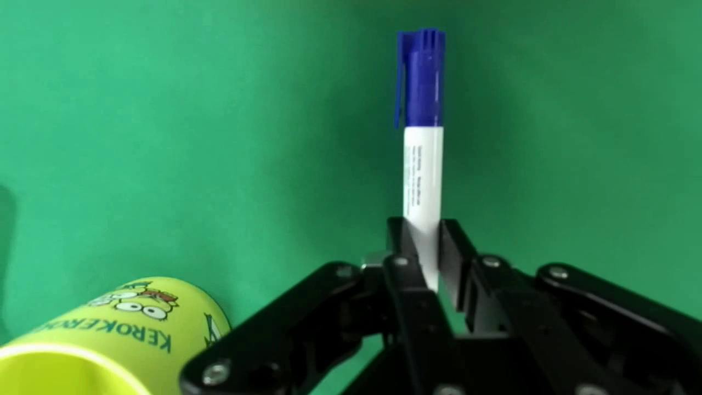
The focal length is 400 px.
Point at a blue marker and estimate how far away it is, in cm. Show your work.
Location: (420, 44)
Opposite edges: (404, 159), (442, 160)
Span in pixels = √((442 - 404)² + (160 - 159)²) = 38 px
True span ≈ 1.6 cm
Depth = focal length · true span / span in pixels = 400 · 1.6 / 38 = 16.8 cm
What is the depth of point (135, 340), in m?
0.158
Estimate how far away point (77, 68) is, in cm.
21.9
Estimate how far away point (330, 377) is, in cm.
24.0
